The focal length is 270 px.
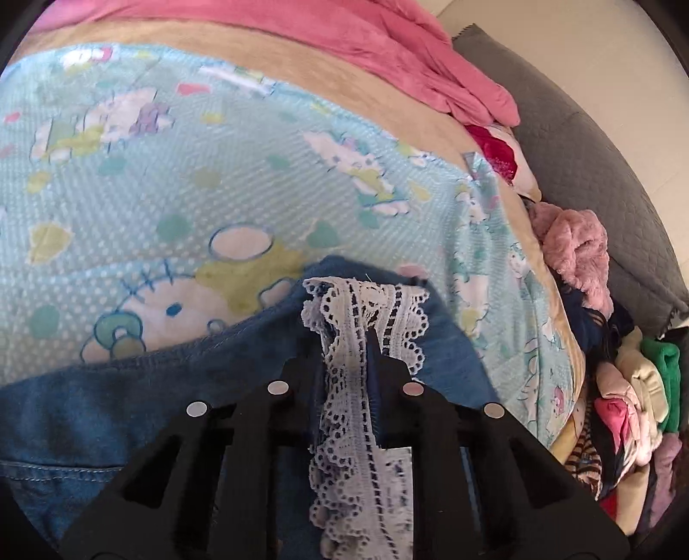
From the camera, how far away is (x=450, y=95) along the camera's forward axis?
70.9cm

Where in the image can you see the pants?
(142,387)

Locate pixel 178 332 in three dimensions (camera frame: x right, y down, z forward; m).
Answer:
(-0.076, 0.026, 0.103)

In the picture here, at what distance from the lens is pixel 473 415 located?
0.212 feet

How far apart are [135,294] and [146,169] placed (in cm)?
8.4

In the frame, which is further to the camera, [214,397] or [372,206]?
[372,206]

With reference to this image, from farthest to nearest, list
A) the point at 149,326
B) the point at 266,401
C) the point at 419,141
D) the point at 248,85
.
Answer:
the point at 419,141 > the point at 248,85 > the point at 149,326 > the point at 266,401

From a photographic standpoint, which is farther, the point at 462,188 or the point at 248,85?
the point at 462,188

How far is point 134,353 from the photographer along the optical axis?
0.087 m

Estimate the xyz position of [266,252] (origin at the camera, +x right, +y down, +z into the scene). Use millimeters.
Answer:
(-44, -13, 147)

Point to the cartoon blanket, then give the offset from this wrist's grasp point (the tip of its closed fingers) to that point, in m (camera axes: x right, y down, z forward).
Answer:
(172, 194), offset (-0.101, -0.082, -0.003)

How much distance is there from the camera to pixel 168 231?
0.390ft

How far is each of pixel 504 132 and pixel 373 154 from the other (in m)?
0.981

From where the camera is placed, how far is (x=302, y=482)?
3.42 inches

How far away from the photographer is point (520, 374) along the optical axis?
0.787 feet

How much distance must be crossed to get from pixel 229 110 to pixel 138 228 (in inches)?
5.53

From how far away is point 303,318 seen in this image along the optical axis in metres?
0.121

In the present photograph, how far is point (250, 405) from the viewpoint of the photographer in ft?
0.218

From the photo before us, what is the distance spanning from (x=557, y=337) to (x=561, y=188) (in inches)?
33.89
